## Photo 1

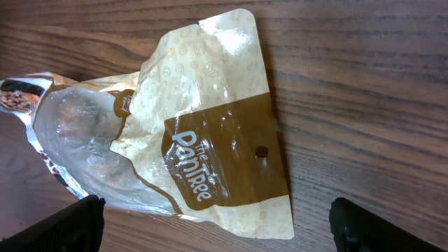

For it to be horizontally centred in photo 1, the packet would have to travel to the right.
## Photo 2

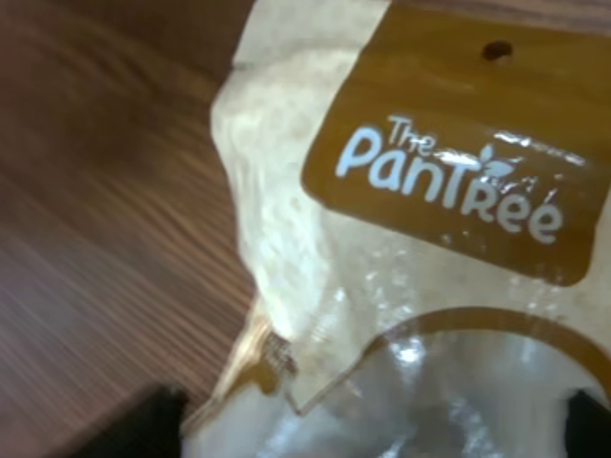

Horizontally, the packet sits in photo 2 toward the right.
